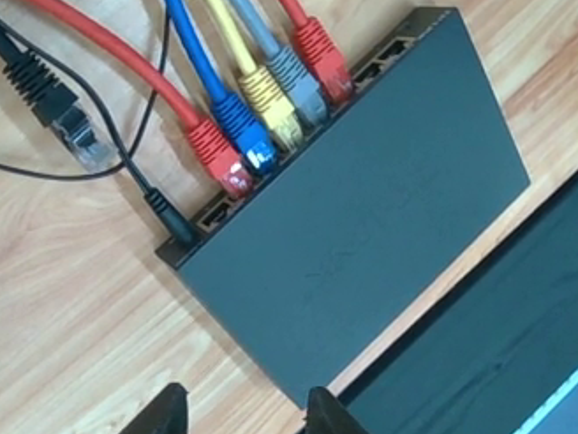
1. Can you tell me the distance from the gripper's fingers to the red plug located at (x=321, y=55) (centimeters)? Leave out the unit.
17
